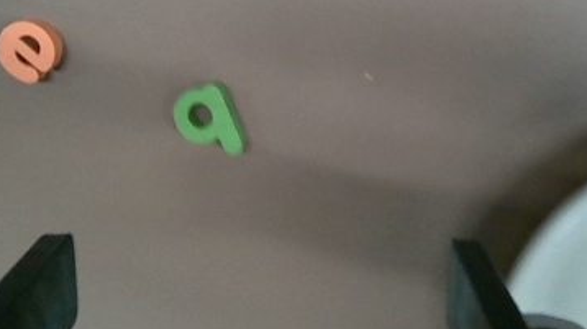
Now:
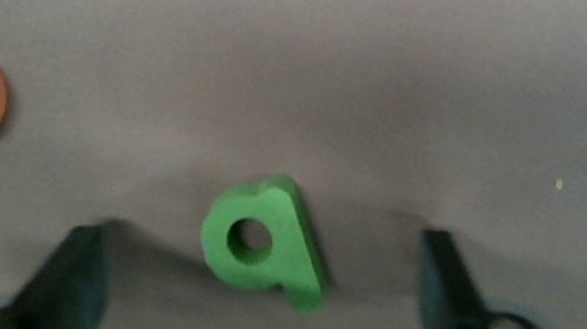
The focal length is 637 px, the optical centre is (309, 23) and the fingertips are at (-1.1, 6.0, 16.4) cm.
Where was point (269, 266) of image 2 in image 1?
[212, 130]
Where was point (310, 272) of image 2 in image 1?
[235, 133]
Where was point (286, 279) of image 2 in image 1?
[222, 137]
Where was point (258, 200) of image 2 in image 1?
[203, 94]
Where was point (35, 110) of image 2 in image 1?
[78, 53]
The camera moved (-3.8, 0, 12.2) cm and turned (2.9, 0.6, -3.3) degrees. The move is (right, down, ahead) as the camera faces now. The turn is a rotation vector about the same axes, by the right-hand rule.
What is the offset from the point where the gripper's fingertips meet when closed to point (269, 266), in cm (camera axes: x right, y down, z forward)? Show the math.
In image 1: (212, 130)
Lens distortion: small
Without the rotation = (212, 130) rotated by (-2.9, -0.6, 3.3) degrees = (197, 158)
Disparity in y = 158 - 266 = -108 px
Pixels from centre = 158 - 23 = 135 px
Depth = (focal length × move down - pixels from centre × move ahead) / disparity = (637 × 0 - 135 × 12.2) / (-108) = (0 - 1647) / (-108) = -1647 / (-108) = 15.2 cm
Right of the camera = (x - centre x) × depth / focal length = (269 - 309) × 15.2 / 637 = -1.0 cm
Down from the camera = (y - centre y) × depth / focal length = (266 - 23) × 15.2 / 637 = 5.8 cm
Offset = (right, down, depth) - fingertips = (-1.0, 5.8, 15.2) - (-1.1, 6.0, 16.4) = (0.1, -0.2, -1.2) cm
If I closed now, would that point be between the fingertips? yes
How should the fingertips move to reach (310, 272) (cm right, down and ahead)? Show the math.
In image 1: (235, 133)
Lens distortion: small
Without the rotation = (235, 133) rotated by (-2.9, -0.6, 3.3) degrees = (220, 162)
Disparity in y = 162 - 272 = -110 px
Pixels from centre = 162 - 23 = 139 px
Depth = (focal length × move down - pixels from centre × move ahead) / disparity = (637 × 0 - 139 × 12.2) / (-110) = (0 - 1695.8) / (-110) = -1695.8 / (-110) = 15.4 cm
Right of the camera = (x - centre x) × depth / focal length = (310 - 309) × 15.4 / 637 = 0.0 cm
Down from the camera = (y - centre y) × depth / focal length = (272 - 23) × 15.4 / 637 = 6.0 cm
Offset = (right, down, depth) - fingertips = (0.0, 6.0, 15.4) - (-1.1, 6.0, 16.4) = (1.1, 0.0, -1.0) cm
If I closed now, would that point be between the fingertips? yes
